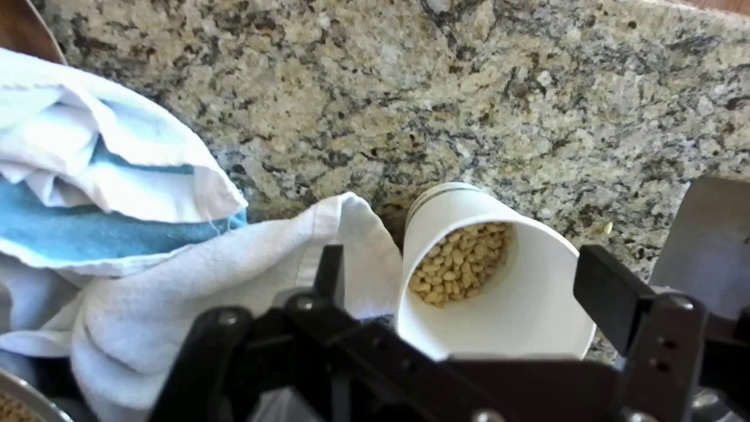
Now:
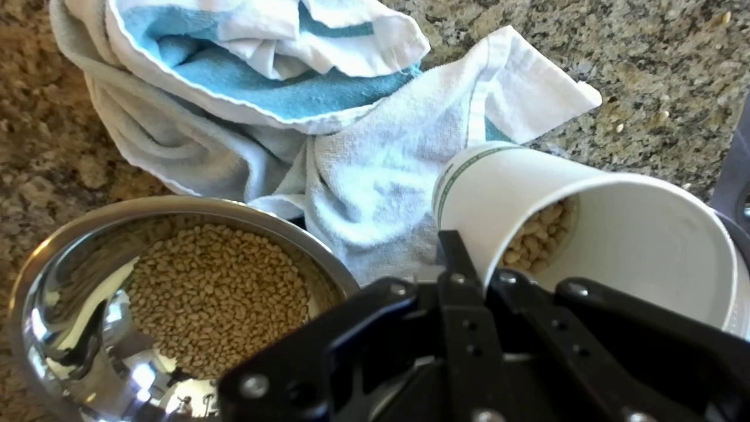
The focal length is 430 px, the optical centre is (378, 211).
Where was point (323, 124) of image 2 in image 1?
[96, 269]
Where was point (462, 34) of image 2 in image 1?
[302, 189]
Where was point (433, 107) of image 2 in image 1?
[237, 272]
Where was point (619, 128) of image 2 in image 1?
hidden
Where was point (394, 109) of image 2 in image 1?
[187, 267]
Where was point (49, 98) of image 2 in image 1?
out of view
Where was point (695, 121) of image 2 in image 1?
hidden
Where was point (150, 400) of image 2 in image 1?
out of view
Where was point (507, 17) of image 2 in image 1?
[356, 182]
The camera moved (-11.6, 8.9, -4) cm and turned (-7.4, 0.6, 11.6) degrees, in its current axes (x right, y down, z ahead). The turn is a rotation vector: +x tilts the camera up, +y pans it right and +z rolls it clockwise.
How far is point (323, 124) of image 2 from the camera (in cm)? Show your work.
Match in image 1: (96, 269)
Lens distortion: small
Without the rotation = (96, 269) rotated by (7.4, -0.6, -11.6) degrees = (106, 269)
Disparity in x = 106 − 323 = -217 px
Pixels from centre = 106 − 378 = -272 px
Depth = (focal length × move right − pixels from centre × move ahead) / disparity = (430 × (-11.6) − (-272) × (-4)) / (-217) = (-4988 − 1088) / (-217) = -6076 / (-217) = 28.0 cm
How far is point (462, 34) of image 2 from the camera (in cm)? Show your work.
Match in image 1: (302, 189)
Lens distortion: small
Without the rotation = (302, 189) rotated by (7.4, -0.6, -11.6) degrees = (288, 149)
Disparity in x = 288 − 462 = -174 px
Pixels from centre = 288 − 378 = -90 px
Depth = (focal length × move right − pixels from centre × move ahead) / disparity = (430 × (-11.6) − (-90) × (-4)) / (-174) = (-4988 − 360) / (-174) = -5348 / (-174) = 30.7 cm
